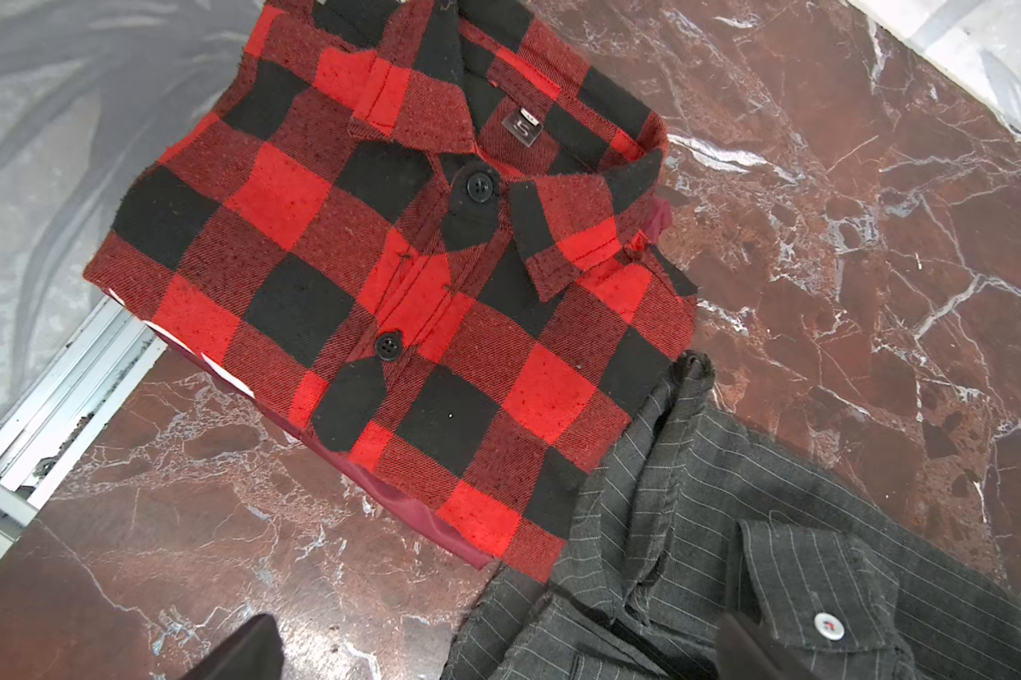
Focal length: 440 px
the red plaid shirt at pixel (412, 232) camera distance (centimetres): 21.0
